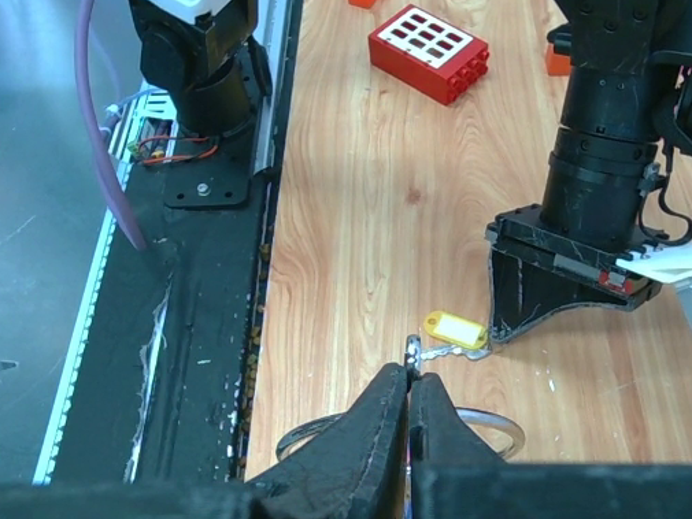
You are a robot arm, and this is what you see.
Q: How wide do my fingers need to spread to hold the red block at column 425, row 52?
1) 13.0 centimeters
2) 6.9 centimeters
A: 2) 6.9 centimeters
Q: how long the red block at column 425, row 52 in real life
1) 3.2 centimeters
2) 10.5 centimeters
3) 5.7 centimeters
A: 2) 10.5 centimeters
Q: distance from camera to the red block at column 425, row 52?
1) 54.2 centimeters
2) 111.4 centimeters
A: 1) 54.2 centimeters
